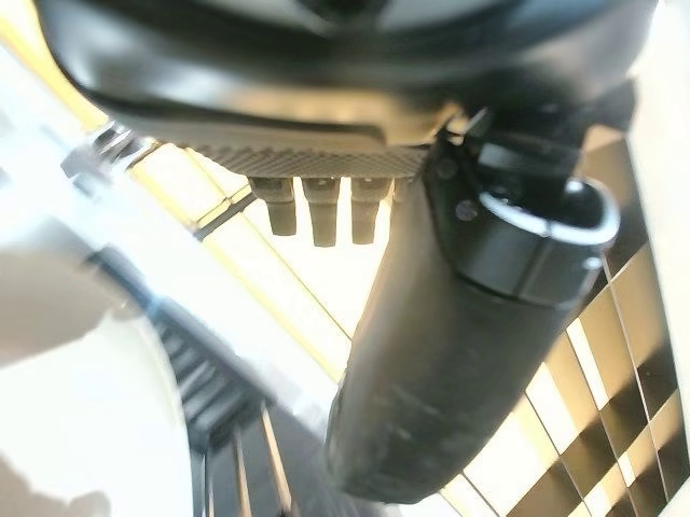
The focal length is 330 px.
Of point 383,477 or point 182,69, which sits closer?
point 182,69

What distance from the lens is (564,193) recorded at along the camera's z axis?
0.182 ft

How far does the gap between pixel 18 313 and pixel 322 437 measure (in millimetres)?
350

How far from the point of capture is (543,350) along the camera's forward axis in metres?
0.063

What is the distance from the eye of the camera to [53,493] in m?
0.128

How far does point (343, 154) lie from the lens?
2.62 inches

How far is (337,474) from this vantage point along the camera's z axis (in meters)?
0.099

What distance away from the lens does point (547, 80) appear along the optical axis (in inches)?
1.87

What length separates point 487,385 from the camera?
0.065 meters

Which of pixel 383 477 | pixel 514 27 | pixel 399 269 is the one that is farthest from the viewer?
pixel 383 477

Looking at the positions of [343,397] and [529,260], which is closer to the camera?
[529,260]

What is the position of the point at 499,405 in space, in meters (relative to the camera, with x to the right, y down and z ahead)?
(0.028, 0.027, 0.068)

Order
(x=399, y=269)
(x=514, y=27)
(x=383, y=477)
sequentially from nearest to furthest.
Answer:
(x=514, y=27) → (x=399, y=269) → (x=383, y=477)

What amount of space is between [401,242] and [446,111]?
0.075ft

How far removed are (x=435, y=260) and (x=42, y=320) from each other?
0.467ft

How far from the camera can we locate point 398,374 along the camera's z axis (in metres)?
0.069

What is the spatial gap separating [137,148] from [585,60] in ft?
1.119

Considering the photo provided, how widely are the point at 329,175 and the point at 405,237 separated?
28 millimetres

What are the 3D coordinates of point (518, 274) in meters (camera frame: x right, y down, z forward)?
(0.025, 0.000, 0.053)

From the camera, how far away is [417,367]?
66 millimetres

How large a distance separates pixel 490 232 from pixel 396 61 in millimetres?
28

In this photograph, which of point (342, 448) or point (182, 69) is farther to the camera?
point (342, 448)

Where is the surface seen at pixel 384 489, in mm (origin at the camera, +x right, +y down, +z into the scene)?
(6, 60, 91)
